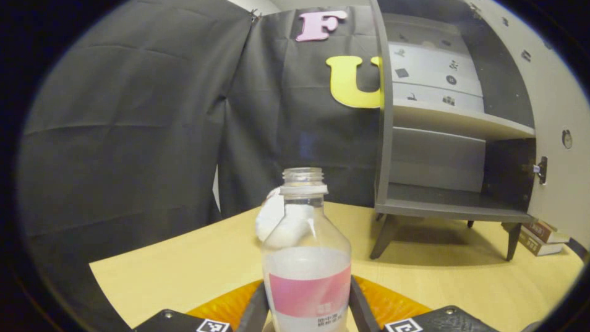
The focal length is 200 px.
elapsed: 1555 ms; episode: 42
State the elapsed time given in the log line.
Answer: 1555 ms
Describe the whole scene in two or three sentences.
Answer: A gripper holds a clear plastic bottle with a pink and white label in front of a light wooden table. Behind it are a white object, an open grey cabinet on legs and a few books to the right. A black cloth hangs in the background with a pink letter F and a yellow letter U on it.
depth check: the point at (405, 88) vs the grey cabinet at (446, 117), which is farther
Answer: The point at (405, 88)
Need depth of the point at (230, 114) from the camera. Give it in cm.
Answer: About 98.8 centimetres
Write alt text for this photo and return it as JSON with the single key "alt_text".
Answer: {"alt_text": "A clear plastic bottle with a pink and white label held between gripper fingers above a light wooden table, with a grey cabinet and a black cloth backdrop behind it."}
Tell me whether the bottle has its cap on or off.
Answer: The bottle's cap is off.
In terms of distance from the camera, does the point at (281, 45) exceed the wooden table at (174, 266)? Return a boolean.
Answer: True
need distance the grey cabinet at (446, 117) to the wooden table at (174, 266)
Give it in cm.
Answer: About 62.0 centimetres
